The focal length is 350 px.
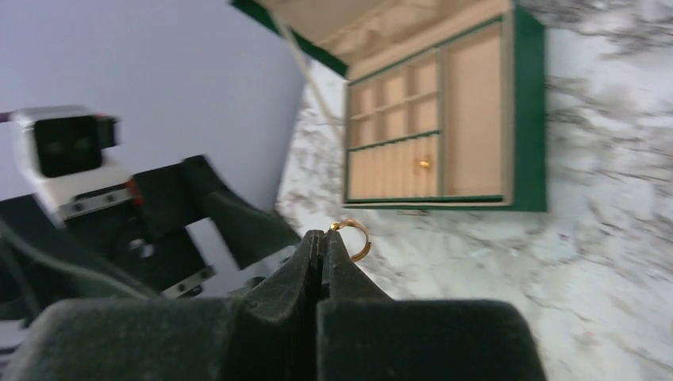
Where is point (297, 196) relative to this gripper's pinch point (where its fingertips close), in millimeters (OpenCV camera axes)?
(-75, -11, 521)

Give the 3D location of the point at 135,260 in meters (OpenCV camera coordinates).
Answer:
(-0.143, 0.048, 0.240)

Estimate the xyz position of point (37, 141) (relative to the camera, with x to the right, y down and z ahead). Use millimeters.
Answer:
(-191, -32, 216)

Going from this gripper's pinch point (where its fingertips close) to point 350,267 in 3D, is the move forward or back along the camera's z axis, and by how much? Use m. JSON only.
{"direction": "back", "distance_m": 0.052}

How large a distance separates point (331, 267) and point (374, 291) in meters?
0.019

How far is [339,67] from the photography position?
0.451 meters

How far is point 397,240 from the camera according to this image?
0.449 m

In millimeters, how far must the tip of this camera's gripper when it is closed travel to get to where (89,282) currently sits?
138

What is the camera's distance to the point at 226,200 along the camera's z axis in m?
0.261

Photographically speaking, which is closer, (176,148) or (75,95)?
(75,95)

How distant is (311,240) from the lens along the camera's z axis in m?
0.125

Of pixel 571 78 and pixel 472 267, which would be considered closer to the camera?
pixel 571 78

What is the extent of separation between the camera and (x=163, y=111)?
60.8cm

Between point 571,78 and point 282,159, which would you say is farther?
point 282,159

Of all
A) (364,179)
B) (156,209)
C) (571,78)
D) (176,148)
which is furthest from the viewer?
(176,148)

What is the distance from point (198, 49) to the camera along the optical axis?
0.600 meters

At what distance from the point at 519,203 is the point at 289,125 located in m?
0.552

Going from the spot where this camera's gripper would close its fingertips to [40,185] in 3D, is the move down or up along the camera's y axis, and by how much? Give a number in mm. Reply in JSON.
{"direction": "up", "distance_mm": 24}

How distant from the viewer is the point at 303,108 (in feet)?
2.199

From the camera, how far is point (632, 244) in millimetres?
255

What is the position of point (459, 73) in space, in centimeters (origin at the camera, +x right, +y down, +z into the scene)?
(11.9, -11.7, 33.6)

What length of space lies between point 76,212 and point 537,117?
36.2 cm

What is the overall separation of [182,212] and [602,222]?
0.332 metres

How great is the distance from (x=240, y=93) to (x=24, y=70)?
0.317 m

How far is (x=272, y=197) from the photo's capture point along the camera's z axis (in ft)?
2.594

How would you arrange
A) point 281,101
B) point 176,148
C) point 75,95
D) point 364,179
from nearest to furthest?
point 364,179 → point 75,95 → point 176,148 → point 281,101

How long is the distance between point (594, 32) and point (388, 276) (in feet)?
1.102
